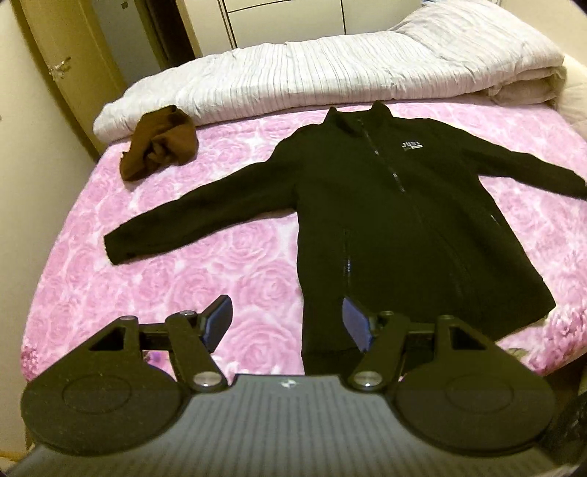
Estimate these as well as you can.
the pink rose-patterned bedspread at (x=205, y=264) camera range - 51.7 centimetres.
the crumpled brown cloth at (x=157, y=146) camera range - 69.5 centimetres.
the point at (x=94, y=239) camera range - 60.2 centimetres.
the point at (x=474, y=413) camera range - 4.1 centimetres.
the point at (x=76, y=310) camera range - 48.1 centimetres.
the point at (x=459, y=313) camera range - 37.1 centimetres.
